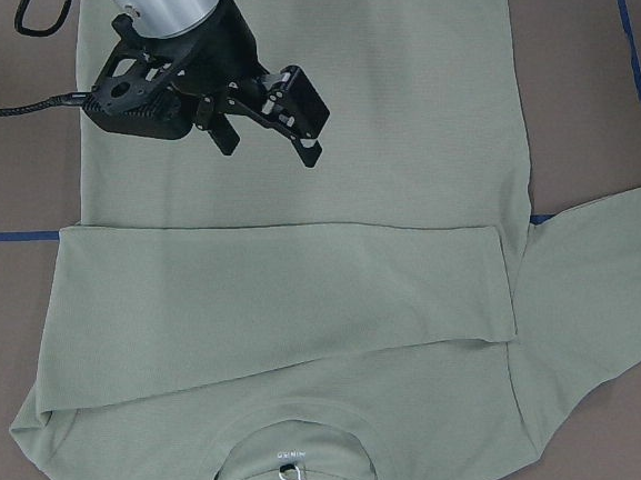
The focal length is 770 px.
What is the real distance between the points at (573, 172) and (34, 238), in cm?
59.6
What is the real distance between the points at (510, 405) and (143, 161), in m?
0.465
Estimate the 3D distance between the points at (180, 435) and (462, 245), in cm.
33.9
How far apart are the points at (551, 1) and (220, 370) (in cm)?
59.0
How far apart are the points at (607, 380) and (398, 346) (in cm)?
21.3
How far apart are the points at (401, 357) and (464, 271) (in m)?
0.111
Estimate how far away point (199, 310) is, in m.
0.786
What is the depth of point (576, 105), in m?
0.913
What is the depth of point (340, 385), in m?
0.761
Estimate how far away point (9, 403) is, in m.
0.749
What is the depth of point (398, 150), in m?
0.872
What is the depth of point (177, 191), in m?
0.840
